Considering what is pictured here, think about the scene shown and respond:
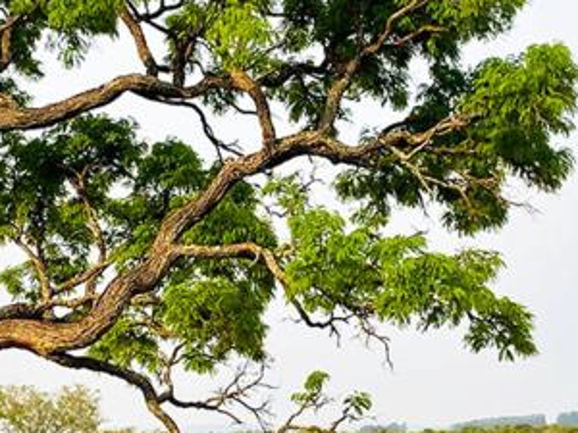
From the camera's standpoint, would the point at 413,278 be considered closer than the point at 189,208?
Yes

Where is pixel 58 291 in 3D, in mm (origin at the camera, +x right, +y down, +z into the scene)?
(-3670, 1197, 15794)

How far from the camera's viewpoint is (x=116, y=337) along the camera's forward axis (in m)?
15.4

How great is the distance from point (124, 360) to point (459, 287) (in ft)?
22.1

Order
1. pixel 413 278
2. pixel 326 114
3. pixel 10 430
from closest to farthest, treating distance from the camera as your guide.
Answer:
1. pixel 413 278
2. pixel 326 114
3. pixel 10 430

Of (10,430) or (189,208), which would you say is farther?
(10,430)

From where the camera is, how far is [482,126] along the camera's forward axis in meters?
13.1

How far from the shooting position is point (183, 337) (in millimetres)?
14296

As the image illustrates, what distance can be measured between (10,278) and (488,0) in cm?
970

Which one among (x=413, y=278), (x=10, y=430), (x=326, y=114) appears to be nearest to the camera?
(x=413, y=278)

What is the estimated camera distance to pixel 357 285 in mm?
11484

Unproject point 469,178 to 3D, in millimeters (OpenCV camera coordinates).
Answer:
(2348, -502, 13155)

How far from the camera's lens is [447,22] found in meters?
13.6

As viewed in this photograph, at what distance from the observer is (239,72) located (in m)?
13.4

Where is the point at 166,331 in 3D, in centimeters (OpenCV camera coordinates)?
(-177, 167, 1440)

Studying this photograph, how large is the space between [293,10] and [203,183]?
318cm

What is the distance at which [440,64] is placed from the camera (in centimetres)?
1437

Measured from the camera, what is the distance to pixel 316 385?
1291cm

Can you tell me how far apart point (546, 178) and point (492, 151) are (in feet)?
3.37

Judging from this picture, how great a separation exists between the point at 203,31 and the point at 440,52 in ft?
11.1

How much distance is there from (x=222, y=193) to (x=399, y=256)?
393cm

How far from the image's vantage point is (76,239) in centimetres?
1721

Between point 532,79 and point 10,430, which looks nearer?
point 532,79
